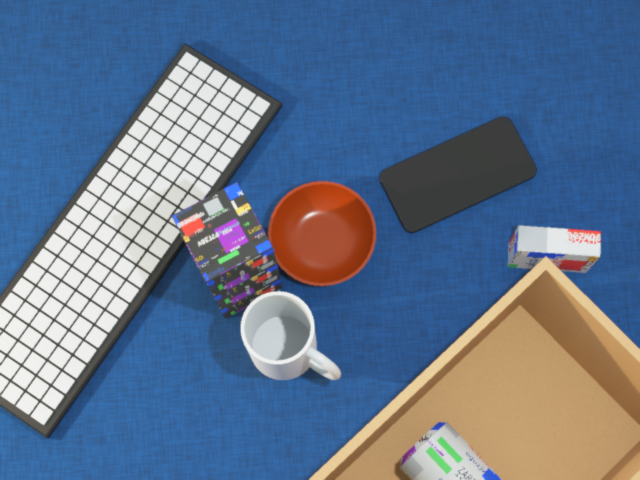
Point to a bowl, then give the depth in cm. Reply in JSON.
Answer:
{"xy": [322, 233], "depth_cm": 128.5}

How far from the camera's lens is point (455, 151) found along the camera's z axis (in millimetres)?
1300

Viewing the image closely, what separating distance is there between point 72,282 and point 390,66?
0.420 metres

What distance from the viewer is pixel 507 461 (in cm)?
122.3

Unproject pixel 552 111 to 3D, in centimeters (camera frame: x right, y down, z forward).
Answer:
(25.5, -14.1, 131.8)

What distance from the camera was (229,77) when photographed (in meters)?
1.320

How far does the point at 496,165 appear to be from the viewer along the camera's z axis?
1296 mm

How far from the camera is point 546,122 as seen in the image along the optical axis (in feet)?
4.315

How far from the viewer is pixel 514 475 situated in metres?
1.220

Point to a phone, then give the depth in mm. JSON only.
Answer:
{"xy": [457, 174], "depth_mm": 1294}

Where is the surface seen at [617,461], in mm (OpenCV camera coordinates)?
(302, 225, 1221)

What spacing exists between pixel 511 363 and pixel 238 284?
30.3 cm

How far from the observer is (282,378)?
123.9 centimetres

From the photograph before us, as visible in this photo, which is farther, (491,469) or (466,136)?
(466,136)

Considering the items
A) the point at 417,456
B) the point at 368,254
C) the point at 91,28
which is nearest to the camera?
the point at 417,456

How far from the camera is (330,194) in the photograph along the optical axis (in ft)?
4.201

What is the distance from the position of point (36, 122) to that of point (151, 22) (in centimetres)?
17.1

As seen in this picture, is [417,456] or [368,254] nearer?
[417,456]

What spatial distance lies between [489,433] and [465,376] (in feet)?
0.206
